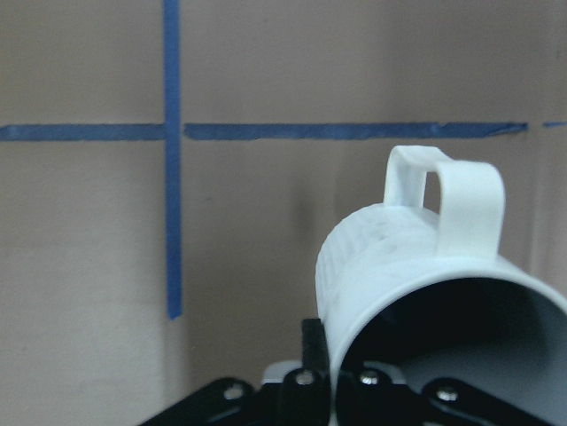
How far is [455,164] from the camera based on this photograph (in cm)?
14.1

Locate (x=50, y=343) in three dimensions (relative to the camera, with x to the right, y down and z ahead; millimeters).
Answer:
(-159, 86, 272)

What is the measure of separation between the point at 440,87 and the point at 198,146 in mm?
159

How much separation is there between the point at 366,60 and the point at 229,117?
0.093 meters

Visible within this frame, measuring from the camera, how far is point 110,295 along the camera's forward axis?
0.271 m

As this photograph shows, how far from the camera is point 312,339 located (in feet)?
0.442

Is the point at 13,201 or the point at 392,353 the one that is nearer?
the point at 392,353

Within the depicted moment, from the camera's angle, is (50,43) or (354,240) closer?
(354,240)

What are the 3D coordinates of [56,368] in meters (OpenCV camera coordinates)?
(-0.157, 0.104, 0.275)

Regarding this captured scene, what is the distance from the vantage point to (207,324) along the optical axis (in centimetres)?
27.7

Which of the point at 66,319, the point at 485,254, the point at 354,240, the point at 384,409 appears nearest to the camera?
the point at 384,409

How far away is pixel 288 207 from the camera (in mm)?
270

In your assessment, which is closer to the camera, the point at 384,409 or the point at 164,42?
the point at 384,409

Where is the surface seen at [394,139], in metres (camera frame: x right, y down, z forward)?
(0.067, -0.047, 0.268)

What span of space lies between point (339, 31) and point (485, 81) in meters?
0.099

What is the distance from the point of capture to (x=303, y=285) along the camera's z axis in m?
0.276

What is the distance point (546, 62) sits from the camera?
0.266 meters

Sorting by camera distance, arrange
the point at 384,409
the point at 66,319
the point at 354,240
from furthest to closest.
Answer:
the point at 66,319
the point at 354,240
the point at 384,409

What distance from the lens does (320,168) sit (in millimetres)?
268

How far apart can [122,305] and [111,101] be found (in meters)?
0.131

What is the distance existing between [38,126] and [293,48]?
6.51 inches

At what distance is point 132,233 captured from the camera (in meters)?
0.267

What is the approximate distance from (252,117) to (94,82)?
0.099 meters
